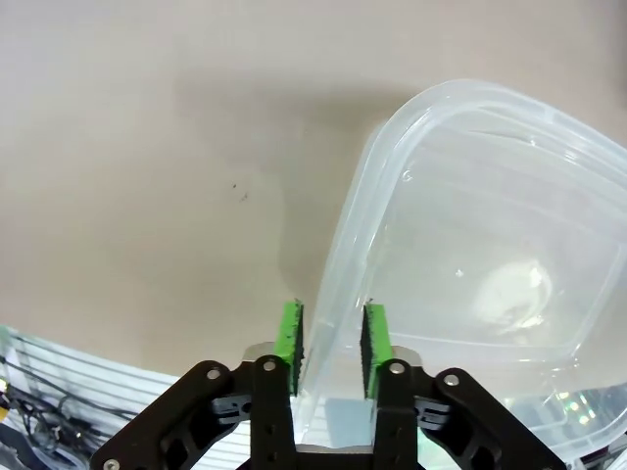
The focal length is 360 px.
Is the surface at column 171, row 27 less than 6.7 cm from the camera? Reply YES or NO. NO.
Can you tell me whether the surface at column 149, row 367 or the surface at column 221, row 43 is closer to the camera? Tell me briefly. The surface at column 221, row 43 is closer to the camera.
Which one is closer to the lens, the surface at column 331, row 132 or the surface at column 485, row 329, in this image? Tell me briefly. It looks like the surface at column 331, row 132 is nearer.
